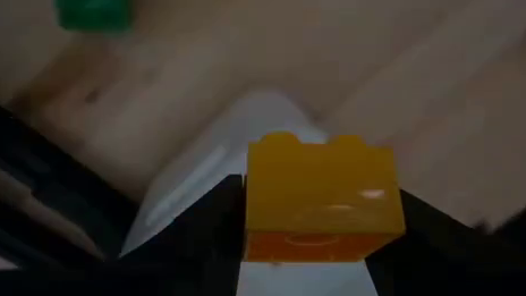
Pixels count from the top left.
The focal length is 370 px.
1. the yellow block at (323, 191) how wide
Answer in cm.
roughly 3.1 cm
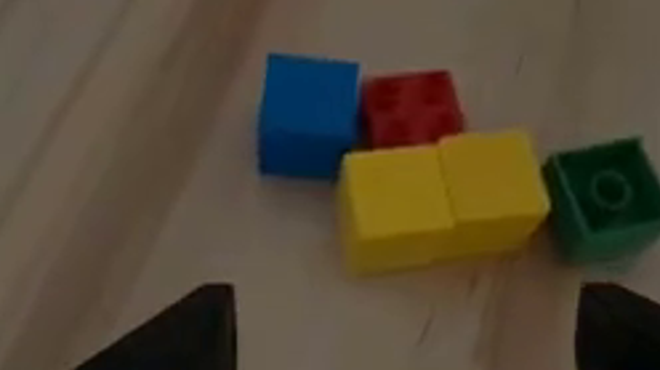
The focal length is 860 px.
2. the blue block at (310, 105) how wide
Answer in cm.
roughly 3.1 cm
